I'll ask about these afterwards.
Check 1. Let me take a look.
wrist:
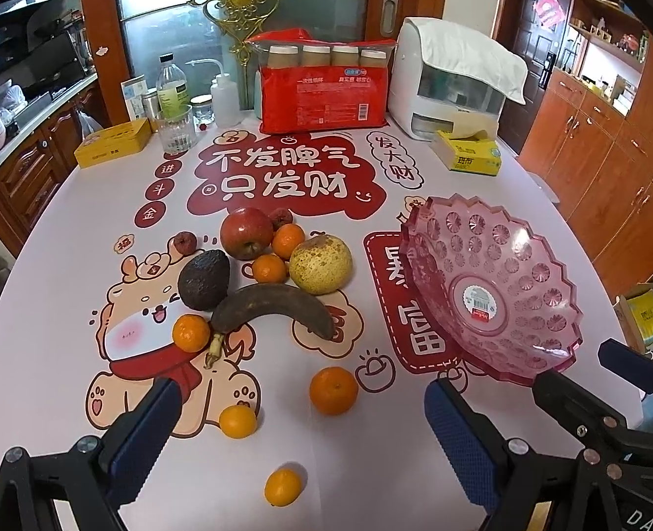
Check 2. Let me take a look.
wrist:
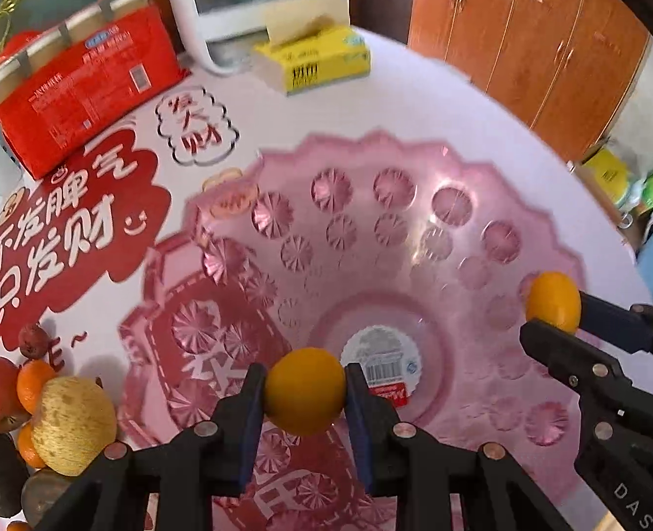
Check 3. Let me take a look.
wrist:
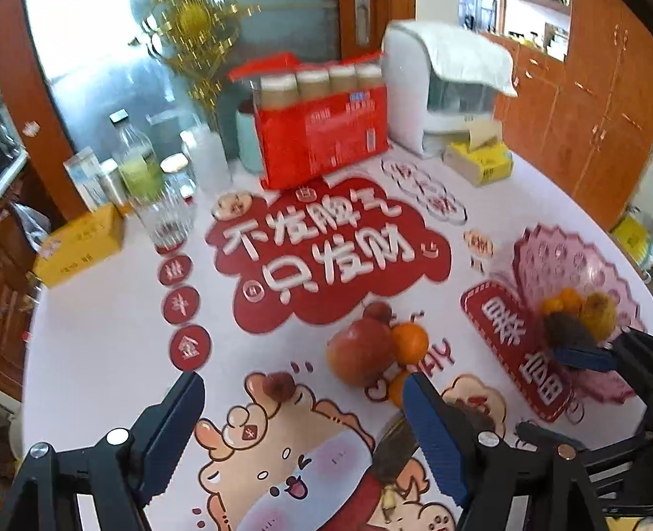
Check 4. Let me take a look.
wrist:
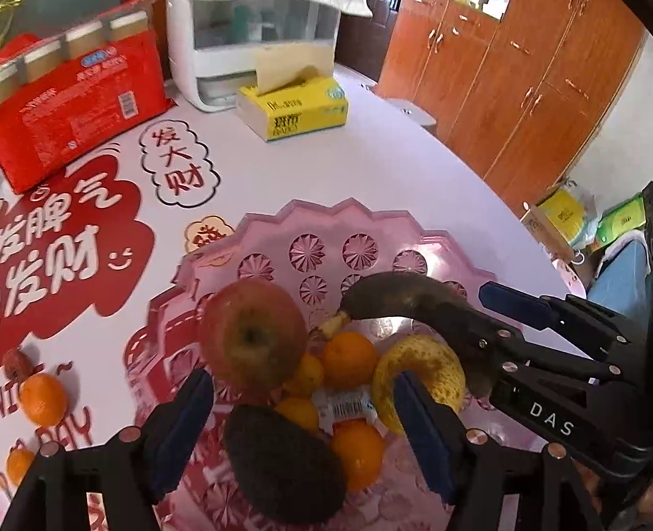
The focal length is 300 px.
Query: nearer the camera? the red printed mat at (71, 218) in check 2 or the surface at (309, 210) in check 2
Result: the surface at (309, 210) in check 2
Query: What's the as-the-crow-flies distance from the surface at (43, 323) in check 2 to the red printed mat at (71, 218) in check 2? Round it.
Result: 5 inches
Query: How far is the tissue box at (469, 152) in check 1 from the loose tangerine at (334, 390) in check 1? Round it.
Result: 21 inches
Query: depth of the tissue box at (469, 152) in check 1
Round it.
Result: 21 inches
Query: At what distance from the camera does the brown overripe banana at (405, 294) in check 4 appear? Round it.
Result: 8 inches
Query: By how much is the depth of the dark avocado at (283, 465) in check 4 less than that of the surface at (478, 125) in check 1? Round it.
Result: 16 inches
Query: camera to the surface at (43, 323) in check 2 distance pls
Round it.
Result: 7 inches
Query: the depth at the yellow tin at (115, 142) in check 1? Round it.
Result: 20 inches
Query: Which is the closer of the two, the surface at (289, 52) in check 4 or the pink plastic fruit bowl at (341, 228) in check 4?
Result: the pink plastic fruit bowl at (341, 228) in check 4
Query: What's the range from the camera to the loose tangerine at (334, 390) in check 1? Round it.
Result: 10 inches
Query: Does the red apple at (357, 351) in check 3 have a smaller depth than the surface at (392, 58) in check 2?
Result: yes
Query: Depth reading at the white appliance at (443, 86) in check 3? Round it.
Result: 19 inches
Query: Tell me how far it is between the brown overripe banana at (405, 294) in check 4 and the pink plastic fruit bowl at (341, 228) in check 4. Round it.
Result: 3 inches
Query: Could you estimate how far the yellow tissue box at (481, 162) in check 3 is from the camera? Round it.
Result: 20 inches
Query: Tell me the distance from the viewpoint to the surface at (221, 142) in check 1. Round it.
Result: 22 inches
